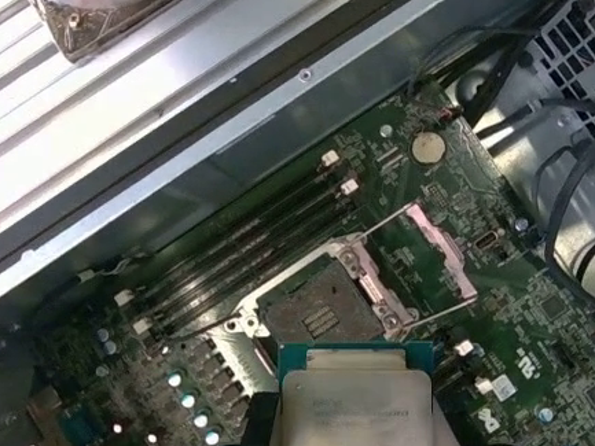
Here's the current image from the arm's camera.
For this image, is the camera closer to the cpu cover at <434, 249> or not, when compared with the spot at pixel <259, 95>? No.
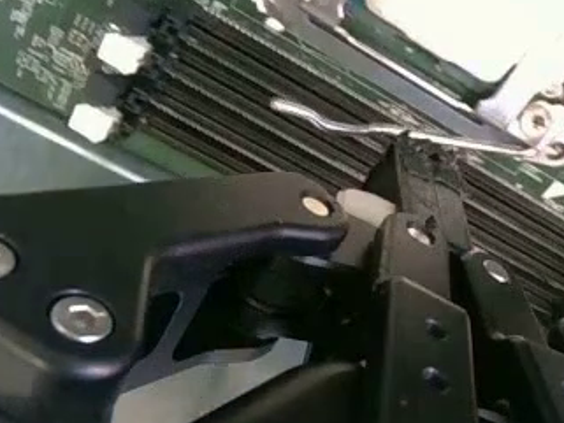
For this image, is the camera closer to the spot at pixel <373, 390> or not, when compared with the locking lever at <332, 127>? Yes.
